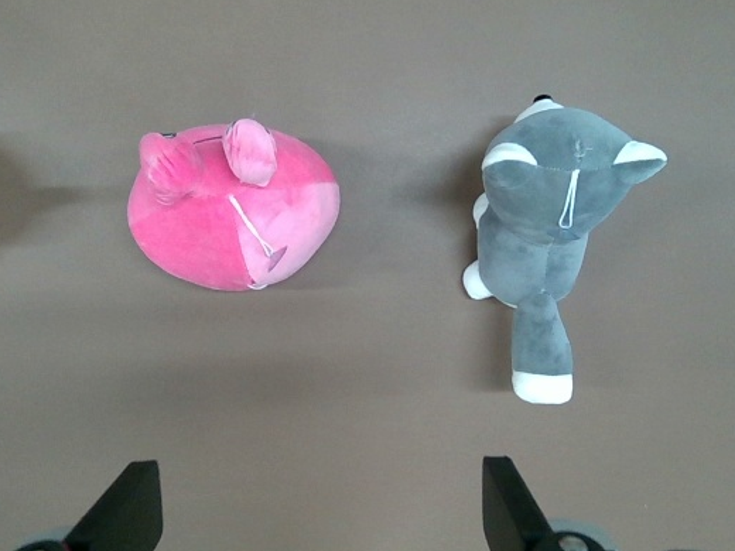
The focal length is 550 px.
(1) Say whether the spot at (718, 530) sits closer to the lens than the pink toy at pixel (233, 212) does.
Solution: no
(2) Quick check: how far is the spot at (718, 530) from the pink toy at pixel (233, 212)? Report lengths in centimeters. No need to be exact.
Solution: 62 centimeters
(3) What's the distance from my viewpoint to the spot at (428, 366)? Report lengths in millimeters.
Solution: 591 millimeters
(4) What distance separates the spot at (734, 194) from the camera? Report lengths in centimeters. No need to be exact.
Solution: 57 centimeters
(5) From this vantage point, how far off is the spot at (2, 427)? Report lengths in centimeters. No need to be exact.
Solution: 60 centimeters
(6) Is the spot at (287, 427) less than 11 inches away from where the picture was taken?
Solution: no
